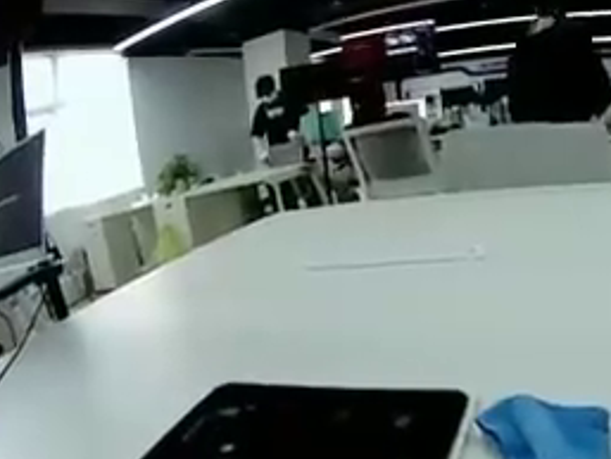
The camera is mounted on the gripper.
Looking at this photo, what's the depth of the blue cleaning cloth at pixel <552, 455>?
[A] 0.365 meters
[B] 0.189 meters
B
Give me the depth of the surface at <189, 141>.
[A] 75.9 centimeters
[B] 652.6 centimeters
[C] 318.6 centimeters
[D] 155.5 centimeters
B
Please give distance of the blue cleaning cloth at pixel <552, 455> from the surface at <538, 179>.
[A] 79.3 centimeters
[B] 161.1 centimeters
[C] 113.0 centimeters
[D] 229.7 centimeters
C
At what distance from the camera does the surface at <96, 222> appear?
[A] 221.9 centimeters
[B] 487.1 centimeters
B
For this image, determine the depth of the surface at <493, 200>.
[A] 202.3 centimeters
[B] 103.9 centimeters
B
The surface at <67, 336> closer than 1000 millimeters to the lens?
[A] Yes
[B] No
A
